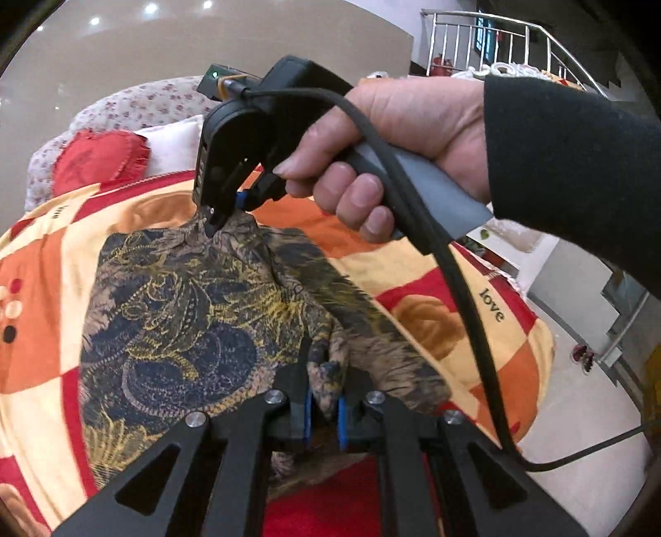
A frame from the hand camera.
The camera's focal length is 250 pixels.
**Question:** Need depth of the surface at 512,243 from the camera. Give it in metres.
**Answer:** 0.491 m.

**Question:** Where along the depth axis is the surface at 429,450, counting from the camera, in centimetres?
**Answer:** 6.1 cm.

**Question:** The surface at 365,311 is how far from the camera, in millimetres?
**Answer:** 227 mm.

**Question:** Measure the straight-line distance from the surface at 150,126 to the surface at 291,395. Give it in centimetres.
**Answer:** 103.2 cm.

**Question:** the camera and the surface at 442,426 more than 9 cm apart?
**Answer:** Nope.

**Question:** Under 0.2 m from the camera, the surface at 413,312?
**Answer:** Nope.

